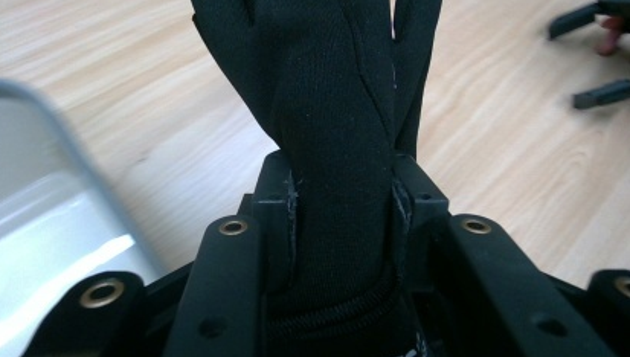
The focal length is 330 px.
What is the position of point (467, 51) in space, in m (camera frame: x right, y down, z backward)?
(0.157, -0.131, -0.341)

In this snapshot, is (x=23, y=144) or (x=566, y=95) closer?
(x=23, y=144)

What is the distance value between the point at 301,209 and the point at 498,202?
24.1 centimetres

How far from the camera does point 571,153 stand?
1.002ft

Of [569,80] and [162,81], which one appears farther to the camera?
[569,80]

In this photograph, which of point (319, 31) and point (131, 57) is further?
point (131, 57)

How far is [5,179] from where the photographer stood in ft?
0.721

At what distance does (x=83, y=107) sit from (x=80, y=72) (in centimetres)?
3.6

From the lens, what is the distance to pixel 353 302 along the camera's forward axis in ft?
0.310

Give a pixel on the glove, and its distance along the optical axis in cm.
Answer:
(333, 112), 8.7 cm

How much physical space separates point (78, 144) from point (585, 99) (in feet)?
1.435

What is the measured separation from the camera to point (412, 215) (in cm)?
8.3

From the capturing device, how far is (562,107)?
328 mm

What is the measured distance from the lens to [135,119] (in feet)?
0.860

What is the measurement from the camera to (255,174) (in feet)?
0.847

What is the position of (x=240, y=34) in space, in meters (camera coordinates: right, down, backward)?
(-0.021, -0.040, -0.093)

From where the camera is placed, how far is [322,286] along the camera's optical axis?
0.307ft

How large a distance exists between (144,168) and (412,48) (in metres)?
0.217
